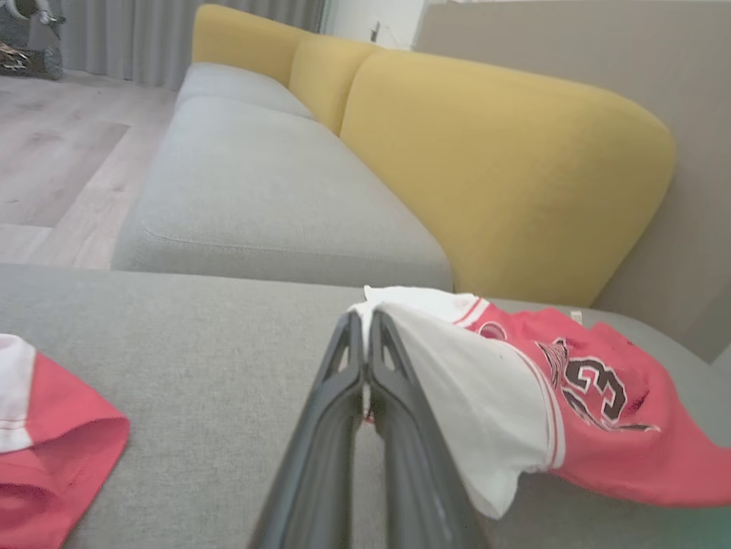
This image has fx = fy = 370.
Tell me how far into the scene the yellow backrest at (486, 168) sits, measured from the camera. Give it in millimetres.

about 714mm

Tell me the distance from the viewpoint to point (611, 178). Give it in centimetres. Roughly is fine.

about 61cm

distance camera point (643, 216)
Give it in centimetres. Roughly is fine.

about 68cm

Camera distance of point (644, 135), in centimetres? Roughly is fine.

about 60cm

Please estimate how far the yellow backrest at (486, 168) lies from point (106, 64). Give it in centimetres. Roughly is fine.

about 339cm

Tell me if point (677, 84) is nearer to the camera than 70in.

yep

